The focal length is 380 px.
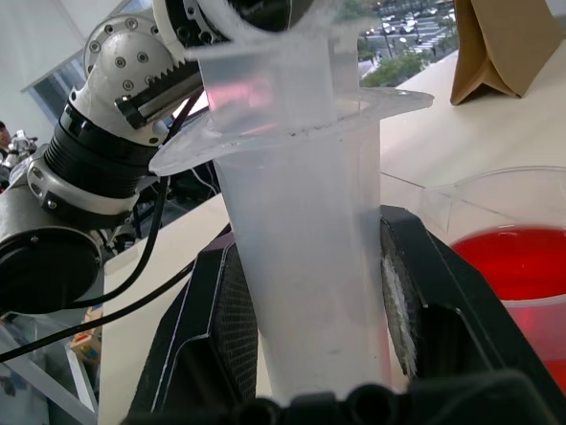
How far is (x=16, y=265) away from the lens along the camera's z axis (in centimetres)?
21.7

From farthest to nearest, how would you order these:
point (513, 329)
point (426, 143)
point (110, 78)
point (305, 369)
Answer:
point (426, 143), point (110, 78), point (305, 369), point (513, 329)

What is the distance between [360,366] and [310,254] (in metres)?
0.04

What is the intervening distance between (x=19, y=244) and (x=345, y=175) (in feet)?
0.72

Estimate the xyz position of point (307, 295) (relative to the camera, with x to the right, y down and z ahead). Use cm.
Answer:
(0.5, 1.8, 8.2)

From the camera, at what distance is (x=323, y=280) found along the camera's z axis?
80 mm

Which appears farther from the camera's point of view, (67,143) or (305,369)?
(67,143)

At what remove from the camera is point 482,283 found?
65 millimetres

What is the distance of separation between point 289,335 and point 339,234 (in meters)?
0.03

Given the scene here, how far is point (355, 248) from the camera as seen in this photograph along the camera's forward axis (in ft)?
0.26

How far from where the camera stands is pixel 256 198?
0.08 meters

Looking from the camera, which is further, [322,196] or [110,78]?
[110,78]

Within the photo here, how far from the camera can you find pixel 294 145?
70mm

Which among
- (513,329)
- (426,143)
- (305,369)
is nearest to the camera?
(513,329)

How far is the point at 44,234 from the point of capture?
8.67 inches

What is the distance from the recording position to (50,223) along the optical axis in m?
0.23

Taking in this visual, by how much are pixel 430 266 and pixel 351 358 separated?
3.5 cm

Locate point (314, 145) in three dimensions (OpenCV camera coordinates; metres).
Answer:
(0.006, -0.012, 0.070)

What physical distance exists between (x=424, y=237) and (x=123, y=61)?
184 mm

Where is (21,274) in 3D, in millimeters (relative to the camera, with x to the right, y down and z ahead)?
(-156, 37, 221)

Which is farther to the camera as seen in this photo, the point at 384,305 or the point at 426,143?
the point at 426,143

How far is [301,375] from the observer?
92 millimetres

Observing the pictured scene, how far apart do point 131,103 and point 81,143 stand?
4.1 cm
